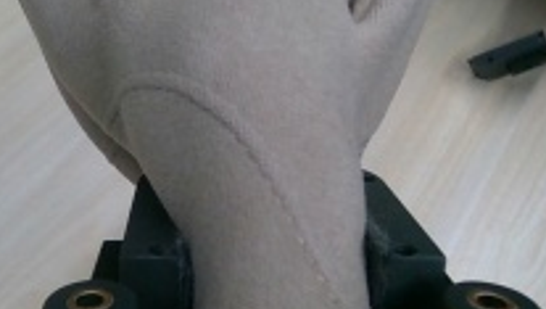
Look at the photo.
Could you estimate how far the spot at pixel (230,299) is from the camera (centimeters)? 8.0
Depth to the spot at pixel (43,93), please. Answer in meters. 0.283
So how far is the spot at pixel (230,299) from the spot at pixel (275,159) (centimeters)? 2.1
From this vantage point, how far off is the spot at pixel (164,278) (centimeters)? 7.9
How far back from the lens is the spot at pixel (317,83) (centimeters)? 9.4
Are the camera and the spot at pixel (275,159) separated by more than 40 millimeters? yes
